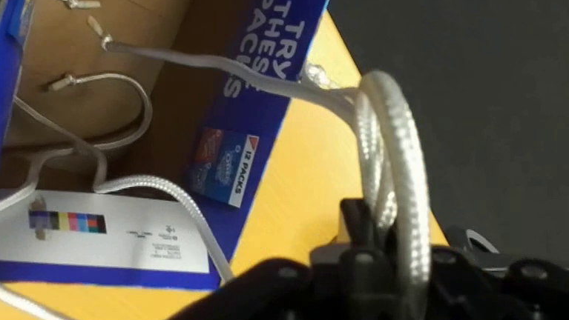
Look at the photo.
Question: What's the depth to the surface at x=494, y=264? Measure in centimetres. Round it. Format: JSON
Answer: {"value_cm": 82}

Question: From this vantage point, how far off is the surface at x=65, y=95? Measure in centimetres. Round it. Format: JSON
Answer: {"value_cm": 47}

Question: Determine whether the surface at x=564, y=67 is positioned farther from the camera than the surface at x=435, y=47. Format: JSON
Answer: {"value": true}

